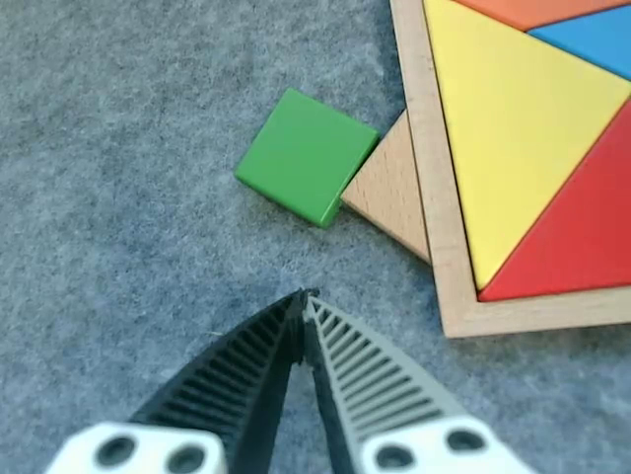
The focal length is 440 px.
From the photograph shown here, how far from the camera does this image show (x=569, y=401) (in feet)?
0.406

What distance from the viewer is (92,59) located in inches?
7.56

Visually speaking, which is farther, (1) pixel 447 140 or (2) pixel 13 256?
(2) pixel 13 256

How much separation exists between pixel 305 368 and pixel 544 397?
0.230 feet

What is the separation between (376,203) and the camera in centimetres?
13.8

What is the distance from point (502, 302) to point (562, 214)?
29 mm

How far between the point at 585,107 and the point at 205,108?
12.7 cm

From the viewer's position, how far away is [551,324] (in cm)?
11.9

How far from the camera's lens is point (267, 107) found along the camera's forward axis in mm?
165

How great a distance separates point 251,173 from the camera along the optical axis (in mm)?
149

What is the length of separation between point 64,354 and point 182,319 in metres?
0.051

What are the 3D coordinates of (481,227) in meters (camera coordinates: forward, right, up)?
(0.127, 0.047, 0.003)

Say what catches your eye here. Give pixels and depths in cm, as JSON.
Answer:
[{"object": "green square", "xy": [308, 156], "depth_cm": 14.5}, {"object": "plain wooden triangle", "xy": [391, 188], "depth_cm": 13.8}]

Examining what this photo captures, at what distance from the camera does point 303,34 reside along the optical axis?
0.166 m

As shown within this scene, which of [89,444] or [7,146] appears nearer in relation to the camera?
[89,444]

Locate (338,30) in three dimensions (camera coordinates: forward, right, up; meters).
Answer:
(0.163, 0.008, 0.075)

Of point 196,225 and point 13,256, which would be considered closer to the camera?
point 196,225

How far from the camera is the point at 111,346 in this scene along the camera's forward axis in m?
0.164
